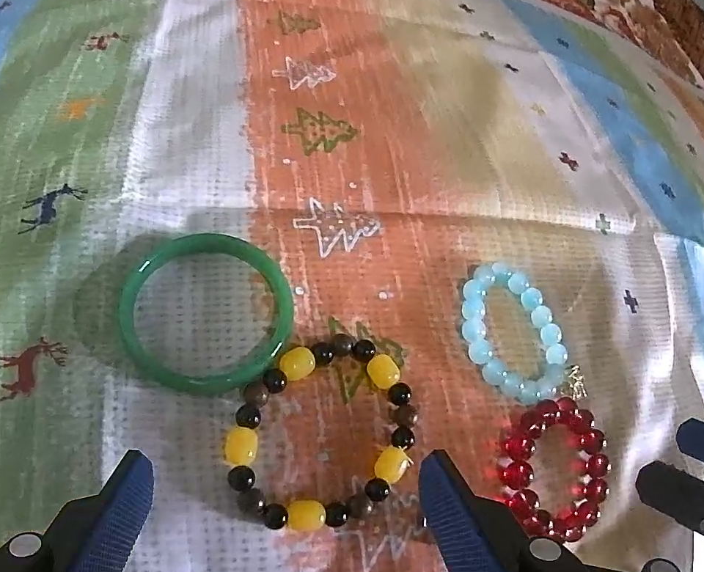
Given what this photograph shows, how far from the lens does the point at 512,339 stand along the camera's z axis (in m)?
0.22

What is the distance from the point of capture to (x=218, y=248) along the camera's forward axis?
196 mm

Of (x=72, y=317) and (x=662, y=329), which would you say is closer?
(x=72, y=317)

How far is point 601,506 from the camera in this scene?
0.19m

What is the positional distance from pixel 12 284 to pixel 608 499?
0.31m

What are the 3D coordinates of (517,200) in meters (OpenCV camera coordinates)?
(0.103, -0.055, 0.265)

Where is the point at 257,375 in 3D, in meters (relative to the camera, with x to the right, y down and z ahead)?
(-0.037, 0.035, 0.171)

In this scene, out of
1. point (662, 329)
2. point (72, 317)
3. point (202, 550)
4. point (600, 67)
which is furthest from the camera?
point (600, 67)

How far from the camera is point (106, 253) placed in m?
0.18

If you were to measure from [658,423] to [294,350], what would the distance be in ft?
0.73

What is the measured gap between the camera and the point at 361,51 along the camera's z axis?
0.31 metres

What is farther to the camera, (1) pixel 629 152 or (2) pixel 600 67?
(2) pixel 600 67

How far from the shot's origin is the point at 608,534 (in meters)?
0.18

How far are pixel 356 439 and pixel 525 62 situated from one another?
38.6 centimetres

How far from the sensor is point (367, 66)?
299mm

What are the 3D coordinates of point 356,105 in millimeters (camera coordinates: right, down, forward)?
(5, -115, 272)

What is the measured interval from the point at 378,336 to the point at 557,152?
222 millimetres

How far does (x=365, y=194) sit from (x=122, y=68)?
0.18 meters

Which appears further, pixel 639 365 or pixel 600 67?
pixel 600 67

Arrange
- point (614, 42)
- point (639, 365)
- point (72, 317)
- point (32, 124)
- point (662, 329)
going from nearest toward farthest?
point (72, 317), point (32, 124), point (639, 365), point (662, 329), point (614, 42)

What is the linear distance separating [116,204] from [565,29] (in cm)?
59.3

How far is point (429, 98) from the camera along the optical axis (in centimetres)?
29.6

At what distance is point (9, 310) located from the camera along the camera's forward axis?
0.15 m
